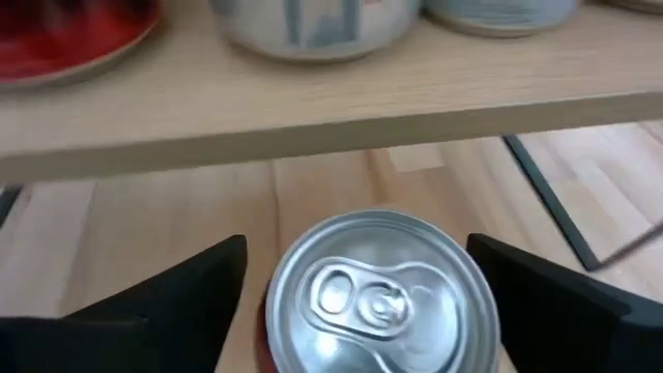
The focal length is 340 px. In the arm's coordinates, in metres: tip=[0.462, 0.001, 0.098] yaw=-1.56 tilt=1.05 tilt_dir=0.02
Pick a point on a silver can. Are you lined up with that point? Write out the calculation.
Silver can: at (305, 30)
Where the gripper would land if lowered vertically: (360, 244)
Error right in the image ~ -0.015 m
Error up in the image ~ 0.032 m
Image right, in the arm's axes = (cos(yaw), sin(yaw)) = (cos(-1.56), sin(-1.56)) = (0.011, -1.000)
Image up, in the arm's axes = (-sin(yaw), cos(yaw)) = (1.000, 0.011)
Move = error right * image right + error up * image up = -0.015 * (0.011, -1.000) + 0.032 * (1.000, 0.011) = (0.032, 0.015) m
Goal = tip + move = (0.462, 0.001) + (0.032, 0.015) = (0.494, 0.016) m
Length of the move = sqrt(0.032**2 + 0.015**2) = 0.035 m
Lined up (within 0.02 m)? 0.035 >= 0.02, so no
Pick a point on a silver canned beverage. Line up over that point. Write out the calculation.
Silver canned beverage: at (502, 19)
Where the gripper would land if lowered vertically: (360, 244)
Error right in the image ~ 0.047 m
Error up in the image ~ 0.054 m
Image right, in the arm's axes = (cos(yaw), sin(yaw)) = (cos(-1.56), sin(-1.56)) = (0.011, -1.000)
Image up, in the arm's axes = (-sin(yaw), cos(yaw)) = (1.000, 0.011)
Move = error right * image right + error up * image up = 0.047 * (0.011, -1.000) + 0.054 * (1.000, 0.011) = (0.055, -0.046) m
Goal = tip + move = (0.462, 0.001) + (0.055, -0.046) = (0.517, -0.045) m
Length of the move = sqrt(0.055**2 + (-0.046)**2) = 0.072 m
Already lined up (within 0.02 m)? 0.072 >= 0.02, so no
